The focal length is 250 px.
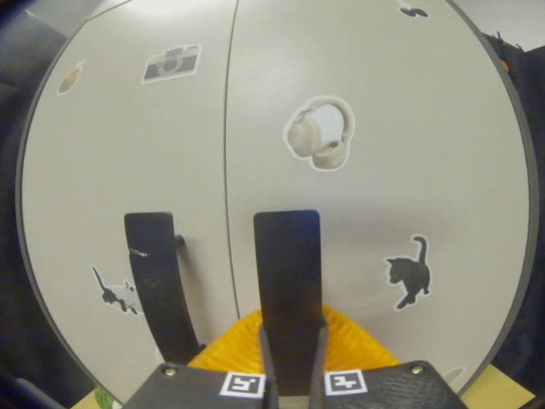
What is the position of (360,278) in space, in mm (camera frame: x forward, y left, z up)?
(146, -58, -56)

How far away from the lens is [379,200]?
147 mm

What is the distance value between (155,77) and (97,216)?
0.443 feet

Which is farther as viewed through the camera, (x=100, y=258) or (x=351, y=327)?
(x=100, y=258)

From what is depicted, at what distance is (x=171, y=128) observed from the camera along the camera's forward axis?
0.154 meters

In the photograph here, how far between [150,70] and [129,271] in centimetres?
18.4

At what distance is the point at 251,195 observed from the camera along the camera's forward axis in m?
0.152

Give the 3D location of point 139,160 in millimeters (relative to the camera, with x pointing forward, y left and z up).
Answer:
(156, 98, 36)

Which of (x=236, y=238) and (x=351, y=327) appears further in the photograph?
(x=236, y=238)

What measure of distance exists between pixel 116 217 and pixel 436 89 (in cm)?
27.6

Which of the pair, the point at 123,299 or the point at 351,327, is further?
the point at 123,299

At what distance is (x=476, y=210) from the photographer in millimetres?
139

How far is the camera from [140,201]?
15.6 centimetres

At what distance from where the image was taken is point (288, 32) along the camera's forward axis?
0.144 m

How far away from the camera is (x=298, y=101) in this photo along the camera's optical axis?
14.6 centimetres

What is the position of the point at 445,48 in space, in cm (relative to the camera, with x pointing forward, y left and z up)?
(13.4, -15.6, 16.8)

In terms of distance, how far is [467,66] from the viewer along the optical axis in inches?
5.25

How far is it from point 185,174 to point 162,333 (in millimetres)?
116

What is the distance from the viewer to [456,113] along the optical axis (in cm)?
13.8

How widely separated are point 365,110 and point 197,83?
0.122 m

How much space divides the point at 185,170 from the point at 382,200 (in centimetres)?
13.3
